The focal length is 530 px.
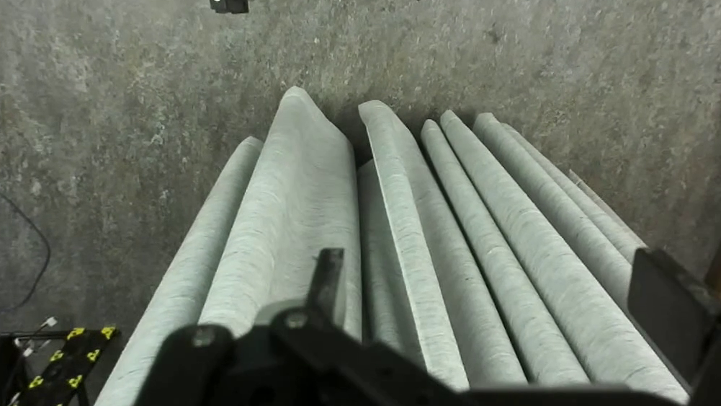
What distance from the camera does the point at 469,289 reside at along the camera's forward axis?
2.570 ft

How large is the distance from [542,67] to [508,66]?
10.5 centimetres

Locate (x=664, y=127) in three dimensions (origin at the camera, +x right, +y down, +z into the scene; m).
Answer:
(1.004, -0.250, 1.701)

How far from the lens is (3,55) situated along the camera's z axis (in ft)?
5.04

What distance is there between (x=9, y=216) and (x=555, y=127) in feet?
5.75

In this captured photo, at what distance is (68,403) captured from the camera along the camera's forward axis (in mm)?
1525

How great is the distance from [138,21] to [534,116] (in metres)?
1.22

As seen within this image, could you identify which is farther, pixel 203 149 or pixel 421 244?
pixel 203 149

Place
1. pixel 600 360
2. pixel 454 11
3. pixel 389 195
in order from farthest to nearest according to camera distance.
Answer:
pixel 454 11 → pixel 389 195 → pixel 600 360

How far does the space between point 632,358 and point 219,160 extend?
4.419 ft

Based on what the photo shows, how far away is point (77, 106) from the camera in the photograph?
5.229ft

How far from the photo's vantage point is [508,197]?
1.02m

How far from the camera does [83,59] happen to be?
1.54 meters

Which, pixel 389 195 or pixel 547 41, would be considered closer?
pixel 389 195

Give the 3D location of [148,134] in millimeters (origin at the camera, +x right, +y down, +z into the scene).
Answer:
(-643, -208, 1631)

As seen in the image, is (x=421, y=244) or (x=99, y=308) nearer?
(x=421, y=244)

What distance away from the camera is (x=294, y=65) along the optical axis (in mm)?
1571

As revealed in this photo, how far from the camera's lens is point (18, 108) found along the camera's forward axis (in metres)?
1.59

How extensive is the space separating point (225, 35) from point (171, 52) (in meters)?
0.17

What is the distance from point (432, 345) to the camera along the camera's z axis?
566mm

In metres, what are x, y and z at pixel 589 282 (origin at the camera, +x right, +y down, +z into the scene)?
(0.323, 0.112, 0.733)

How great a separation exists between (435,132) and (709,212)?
3.607 feet

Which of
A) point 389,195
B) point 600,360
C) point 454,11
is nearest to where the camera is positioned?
point 600,360
